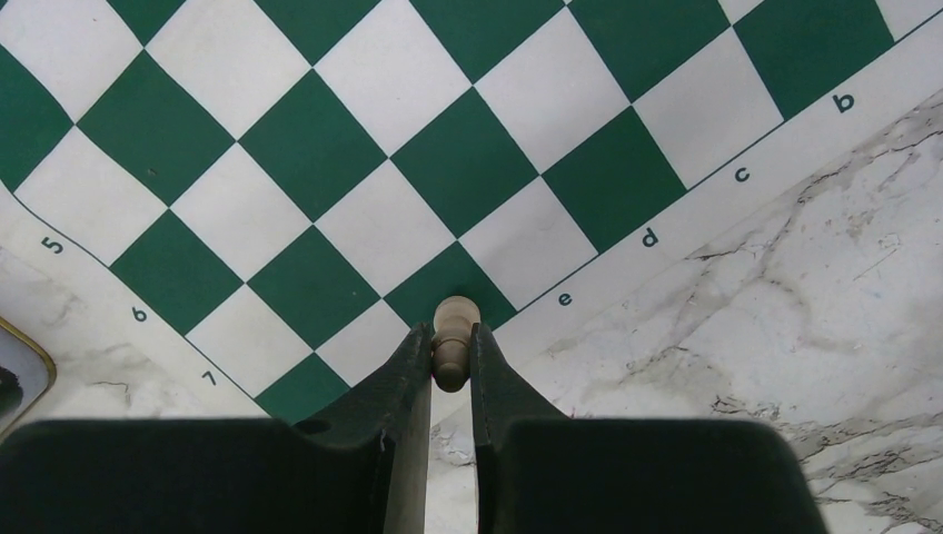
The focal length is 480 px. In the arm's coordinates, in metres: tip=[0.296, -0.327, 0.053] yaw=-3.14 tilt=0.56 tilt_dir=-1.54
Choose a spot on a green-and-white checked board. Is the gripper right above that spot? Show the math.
Green-and-white checked board: pixel (296, 166)
Going straight down, the gripper lands at: (456, 301)
Gap right in the image ≈ -0.055 m
Gap up in the image ≈ 0.047 m
Image right, in the arm's axes = (cos(yaw), sin(yaw)) = (cos(-3.14), sin(-3.14)) = (-1.000, -0.002)
Image up, in the arm's axes = (-sin(yaw), cos(yaw)) = (0.002, -1.000)
Move = gap right × image right + gap up × image up = -0.055 × (-1.000, -0.002) + 0.047 × (0.002, -1.000) = (0.055, -0.047) m
New position = tip + move = (0.296, -0.327) + (0.055, -0.047) = (0.351, -0.374) m
Length of the move = √(0.055² + (-0.047)²) = 0.072 m
Lined up (within 0.02 m)? 0.072 ≥ 0.02, so no
